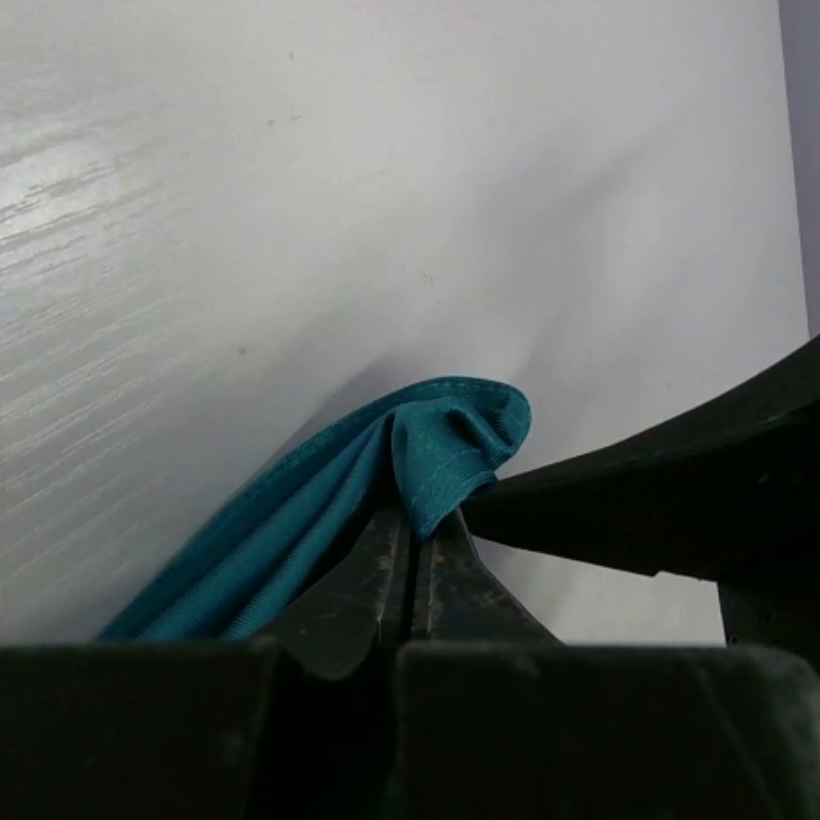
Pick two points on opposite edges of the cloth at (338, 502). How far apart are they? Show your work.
Physical size ≈ 10.4 cm
Edges: (99, 636), (525, 399)
Size in pixels = √((525 − 99)² + (636 − 399)²) = 487 px
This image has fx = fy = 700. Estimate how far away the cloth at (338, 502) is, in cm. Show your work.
Depth = focal length × physical size ÷ size in pixels = 700 × 10.4 ÷ 487 = 14.9 cm
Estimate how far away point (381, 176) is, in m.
0.169
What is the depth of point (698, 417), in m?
0.159
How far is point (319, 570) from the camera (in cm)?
13.9
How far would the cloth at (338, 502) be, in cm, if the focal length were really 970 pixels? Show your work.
Depth = focal length × physical size ÷ size in pixels = 970 × 10.4 ÷ 487 = 20.7 cm
